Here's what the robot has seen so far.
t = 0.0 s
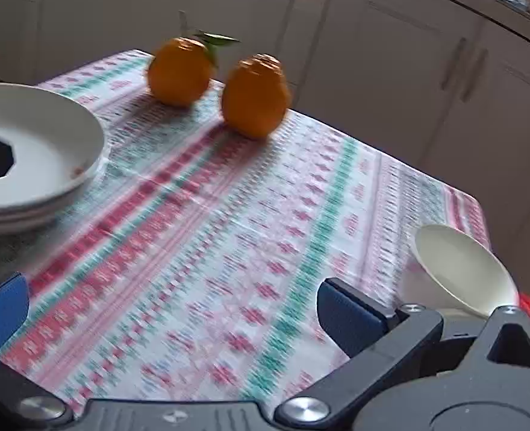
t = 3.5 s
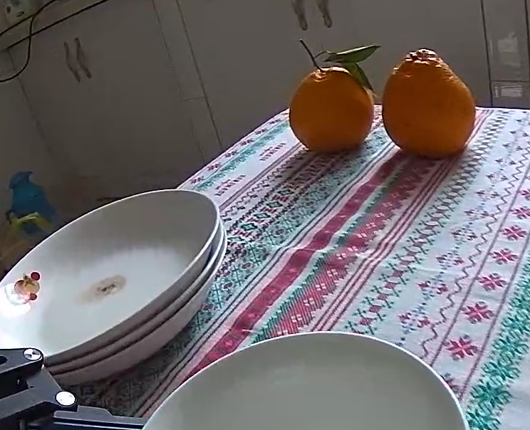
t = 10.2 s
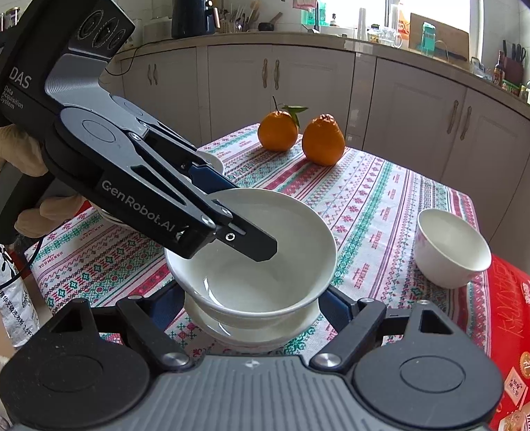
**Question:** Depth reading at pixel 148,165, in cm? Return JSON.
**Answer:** {"result_cm": 9.7}

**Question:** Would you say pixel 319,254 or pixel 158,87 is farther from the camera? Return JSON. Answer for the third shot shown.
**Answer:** {"result": "pixel 158,87"}

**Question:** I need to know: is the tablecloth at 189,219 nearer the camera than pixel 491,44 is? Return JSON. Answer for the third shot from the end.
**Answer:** {"result": true}

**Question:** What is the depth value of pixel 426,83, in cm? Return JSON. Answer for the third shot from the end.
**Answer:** {"result_cm": 104.4}

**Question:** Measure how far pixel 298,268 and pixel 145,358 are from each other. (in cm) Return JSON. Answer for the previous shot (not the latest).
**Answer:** {"result_cm": 11.7}

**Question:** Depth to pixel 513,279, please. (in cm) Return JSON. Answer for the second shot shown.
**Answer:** {"result_cm": 28.4}

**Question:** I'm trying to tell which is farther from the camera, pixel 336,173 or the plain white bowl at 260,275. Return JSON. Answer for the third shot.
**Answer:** {"result": "pixel 336,173"}

